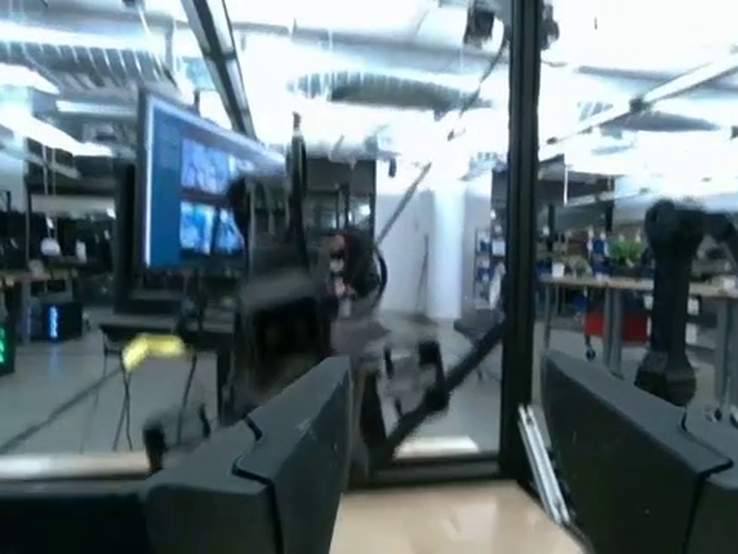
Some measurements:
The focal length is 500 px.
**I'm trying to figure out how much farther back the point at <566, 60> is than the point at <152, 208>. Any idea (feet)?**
9.1

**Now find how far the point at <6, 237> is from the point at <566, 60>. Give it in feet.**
18.3

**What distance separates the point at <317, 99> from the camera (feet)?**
16.1

